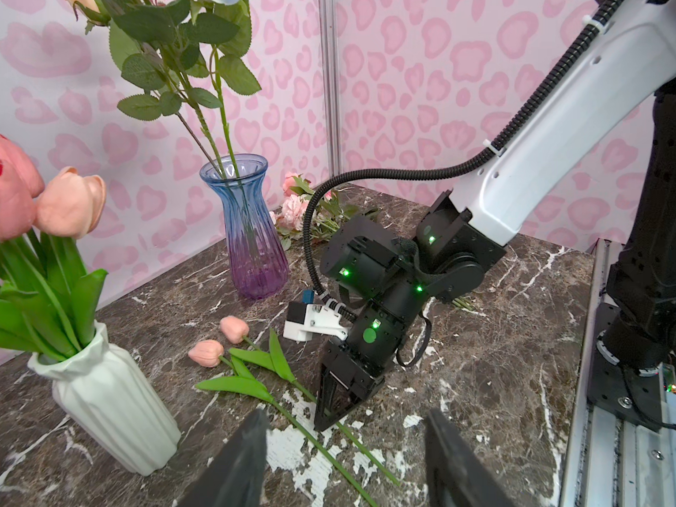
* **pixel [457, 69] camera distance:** 66.4 cm
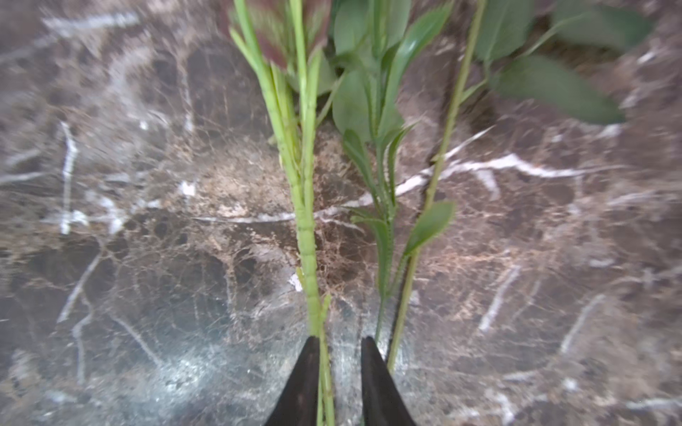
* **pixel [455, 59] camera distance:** 13.4 cm
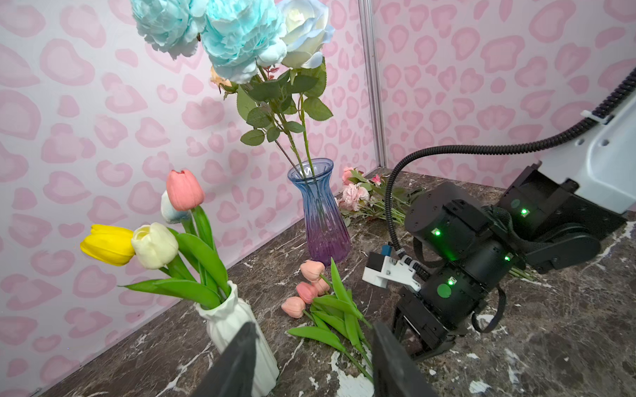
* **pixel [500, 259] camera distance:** 26.5 cm
